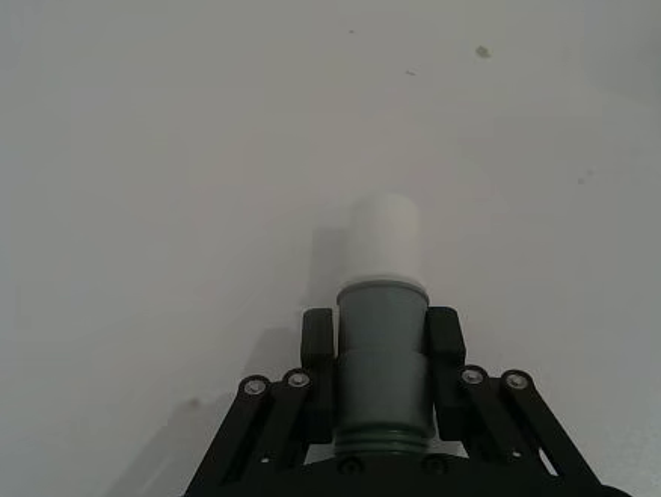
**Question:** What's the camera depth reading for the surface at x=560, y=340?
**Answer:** Depth: 17.4 cm.

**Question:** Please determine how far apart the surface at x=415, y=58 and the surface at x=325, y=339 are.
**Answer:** Around 13.3 cm, point to point.

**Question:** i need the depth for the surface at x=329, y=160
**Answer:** The surface at x=329, y=160 sits about 22.0 cm away.

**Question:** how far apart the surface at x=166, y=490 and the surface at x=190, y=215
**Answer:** Just about 9.0 cm.

